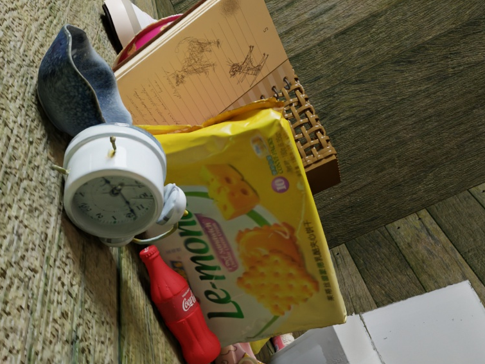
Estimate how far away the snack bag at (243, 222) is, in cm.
56.3
